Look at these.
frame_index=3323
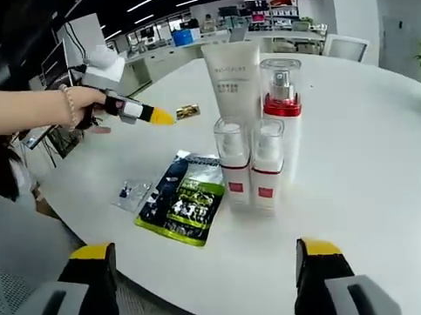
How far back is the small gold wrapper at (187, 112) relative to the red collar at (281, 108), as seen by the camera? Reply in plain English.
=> Approximately 32.9 cm.
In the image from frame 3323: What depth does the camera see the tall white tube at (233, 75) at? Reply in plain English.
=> Roughly 16.7 cm from the viewpoint.
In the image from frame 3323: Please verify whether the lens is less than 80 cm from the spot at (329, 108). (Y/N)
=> Y
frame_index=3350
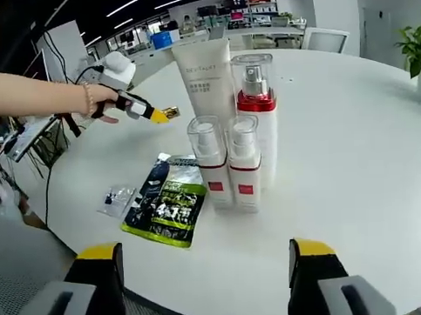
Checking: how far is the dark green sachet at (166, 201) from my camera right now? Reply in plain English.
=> The dark green sachet at (166, 201) sits about 25.2 cm away.
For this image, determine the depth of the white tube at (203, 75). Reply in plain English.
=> Roughly 16.8 cm from the viewpoint.
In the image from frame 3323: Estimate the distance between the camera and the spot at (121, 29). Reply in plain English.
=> About 390.9 cm from the camera.
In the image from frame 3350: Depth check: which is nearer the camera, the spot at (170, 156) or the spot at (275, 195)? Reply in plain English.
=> The spot at (275, 195) is in front.
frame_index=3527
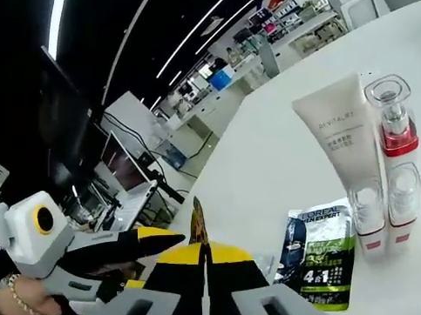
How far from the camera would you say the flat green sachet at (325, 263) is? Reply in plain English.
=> Around 16.7 cm.
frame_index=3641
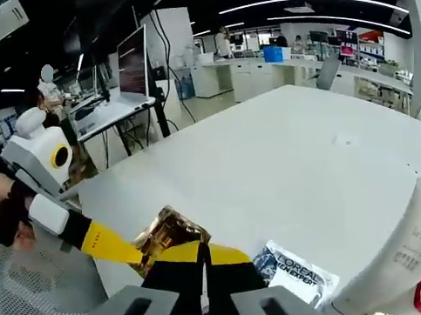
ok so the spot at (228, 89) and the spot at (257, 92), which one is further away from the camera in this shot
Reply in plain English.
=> The spot at (228, 89) is further away.
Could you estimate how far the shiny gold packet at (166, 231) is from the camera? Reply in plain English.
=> Close to 13.1 cm.
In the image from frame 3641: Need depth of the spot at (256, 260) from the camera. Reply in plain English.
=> Depth: 20.5 cm.
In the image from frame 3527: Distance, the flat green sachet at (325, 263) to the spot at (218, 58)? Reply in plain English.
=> About 578.8 cm.
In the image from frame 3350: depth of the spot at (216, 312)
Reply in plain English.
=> 13.5 cm, roughly.
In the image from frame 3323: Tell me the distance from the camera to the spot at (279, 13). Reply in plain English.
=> That's 336.9 cm.
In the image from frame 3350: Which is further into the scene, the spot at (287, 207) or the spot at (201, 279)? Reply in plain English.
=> I think the spot at (287, 207).
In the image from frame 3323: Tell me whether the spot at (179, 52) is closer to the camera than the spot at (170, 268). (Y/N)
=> N
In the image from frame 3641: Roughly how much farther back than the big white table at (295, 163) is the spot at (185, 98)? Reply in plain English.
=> That's about 342.8 cm.
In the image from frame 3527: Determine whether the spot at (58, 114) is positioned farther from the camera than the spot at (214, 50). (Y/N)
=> N
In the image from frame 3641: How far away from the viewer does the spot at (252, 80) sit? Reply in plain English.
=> 252.1 cm.
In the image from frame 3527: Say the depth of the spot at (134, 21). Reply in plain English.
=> Close to 208.9 cm.
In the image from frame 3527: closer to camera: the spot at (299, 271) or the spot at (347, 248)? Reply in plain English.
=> The spot at (347, 248) sits closer.
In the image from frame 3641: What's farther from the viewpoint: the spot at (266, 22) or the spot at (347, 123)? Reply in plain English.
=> The spot at (266, 22) is the more distant one.
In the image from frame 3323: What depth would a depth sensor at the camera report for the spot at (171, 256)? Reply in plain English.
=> It's roughly 19.6 cm from the lens.
